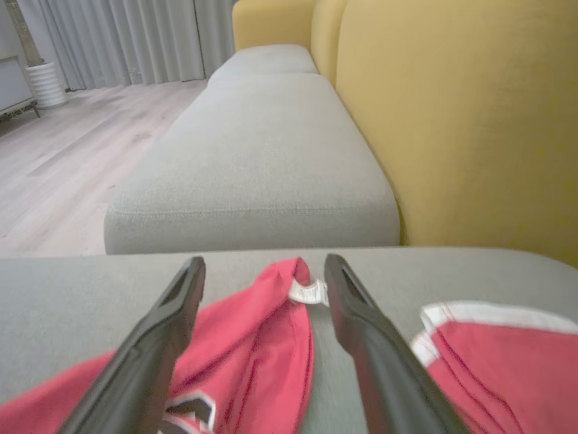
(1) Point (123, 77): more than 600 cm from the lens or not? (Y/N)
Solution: N.
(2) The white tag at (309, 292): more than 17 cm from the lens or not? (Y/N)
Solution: Y.
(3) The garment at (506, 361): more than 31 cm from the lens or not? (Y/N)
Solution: N.
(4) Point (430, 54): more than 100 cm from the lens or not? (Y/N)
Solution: N.
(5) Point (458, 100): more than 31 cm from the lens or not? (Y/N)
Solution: Y.
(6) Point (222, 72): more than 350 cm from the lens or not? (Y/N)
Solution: N.
